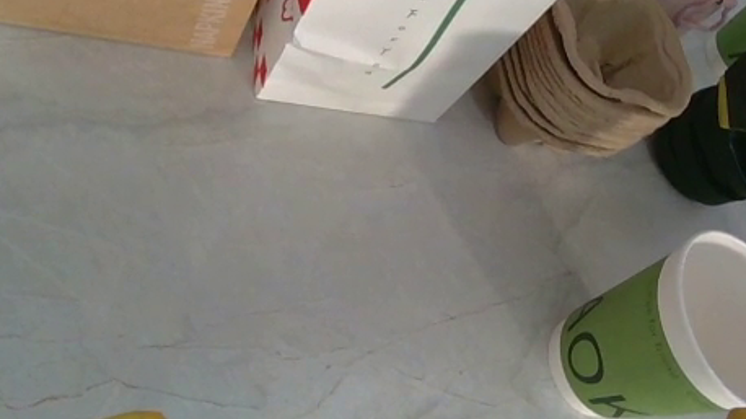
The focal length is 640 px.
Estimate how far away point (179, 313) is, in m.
0.278
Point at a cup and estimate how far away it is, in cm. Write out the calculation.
Location: (733, 335)
Endpoints: (673, 253), (681, 413)
Size in pixels = √((681 - 673)² + (413 - 253)²) = 160 px
True size ≈ 7.7 cm
Depth = focal length · true size / size in pixels = 640 · 7.7 / 160 = 30.8 cm
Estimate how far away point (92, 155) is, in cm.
28.6
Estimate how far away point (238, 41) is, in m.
0.351
